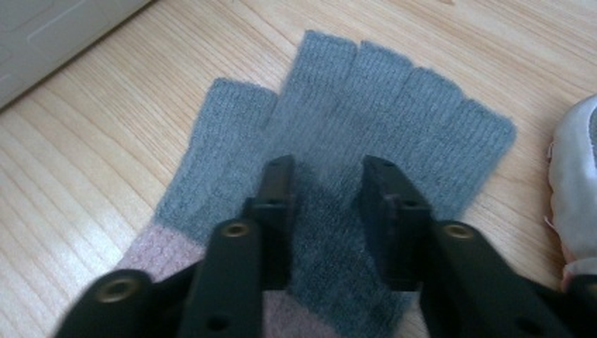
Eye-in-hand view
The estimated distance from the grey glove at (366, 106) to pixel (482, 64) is 0.07 m.
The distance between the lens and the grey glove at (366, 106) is 0.10 m.
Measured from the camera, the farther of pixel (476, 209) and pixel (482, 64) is pixel (482, 64).
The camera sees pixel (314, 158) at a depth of 0.10 m.
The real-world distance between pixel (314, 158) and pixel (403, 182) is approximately 0.03 m.
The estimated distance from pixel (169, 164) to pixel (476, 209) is 0.12 m.
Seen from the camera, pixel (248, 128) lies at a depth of 0.11 m.
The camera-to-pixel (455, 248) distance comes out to 0.06 m.
